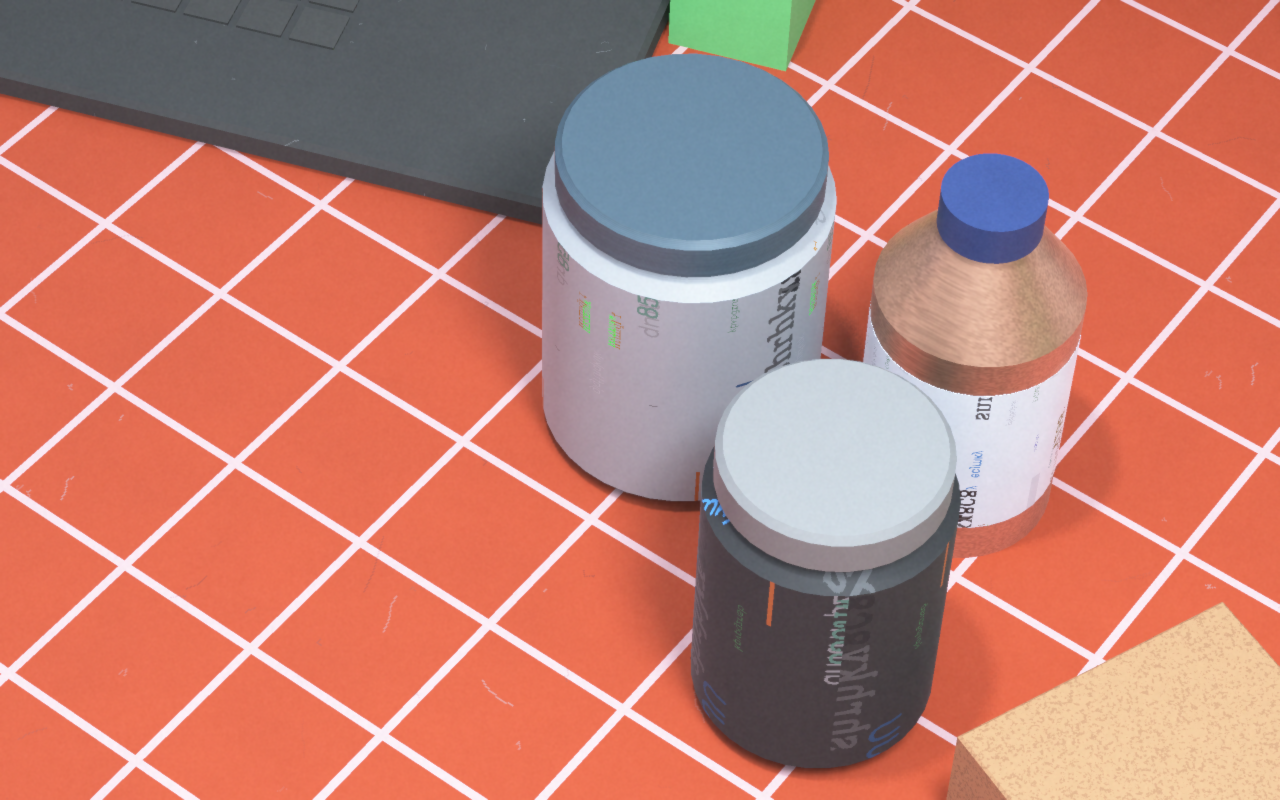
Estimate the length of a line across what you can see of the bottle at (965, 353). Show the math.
True span ~ 6.0 cm
Edge pixels: (866, 335), (1073, 373)
Span in the image = sqrt((1073 - 866)**2 + (373 - 335)**2) = 210 px
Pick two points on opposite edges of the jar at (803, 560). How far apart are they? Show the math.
True span ~ 6.9 cm
Edge pixels: (698, 545), (948, 581)
Span in the image = sqrt((948 - 698)**2 + (581 - 545)**2) = 253 px
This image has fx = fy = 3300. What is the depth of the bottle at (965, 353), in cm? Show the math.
Depth = focal length * true span / span in the image = 3300 * 6.0 / 210 = 94.3 cm
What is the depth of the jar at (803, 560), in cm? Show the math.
Depth = focal length * true span / span in the image = 3300 * 6.9 / 253 = 90.0 cm
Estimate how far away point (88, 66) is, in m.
1.101
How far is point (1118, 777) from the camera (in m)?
0.891
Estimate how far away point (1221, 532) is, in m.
1.002
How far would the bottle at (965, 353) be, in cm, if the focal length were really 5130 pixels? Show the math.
Depth = focal length * true span / span in the image = 5130 * 6.0 / 210 = 146.6 cm
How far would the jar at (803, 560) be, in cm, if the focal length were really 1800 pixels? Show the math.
Depth = focal length * true span / span in the image = 1800 * 6.9 / 253 = 49.1 cm
